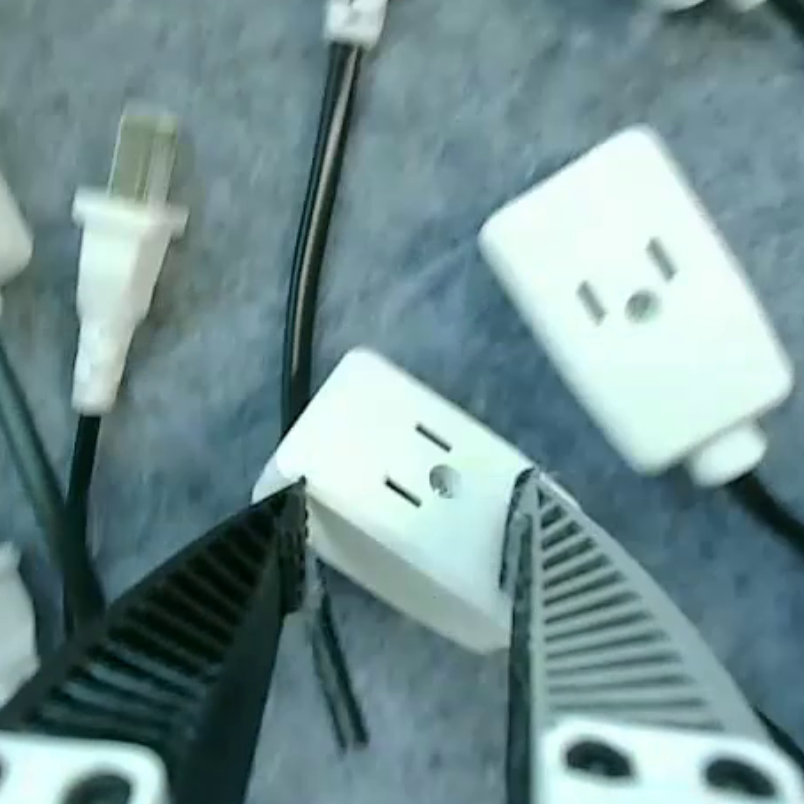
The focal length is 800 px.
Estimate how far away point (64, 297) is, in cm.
15.2
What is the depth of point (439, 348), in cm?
14.4
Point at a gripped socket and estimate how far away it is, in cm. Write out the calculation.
Position in the image: (393, 515)
Edges: (364, 587), (478, 421)
Span in pixels = √((478 − 364)² + (587 − 421)²) = 201 px
True span ≈ 3.6 cm
Distance from the camera = focal length × true span / span in pixels = 800 × 3.6 / 201 = 14.3 cm
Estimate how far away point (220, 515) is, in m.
0.153
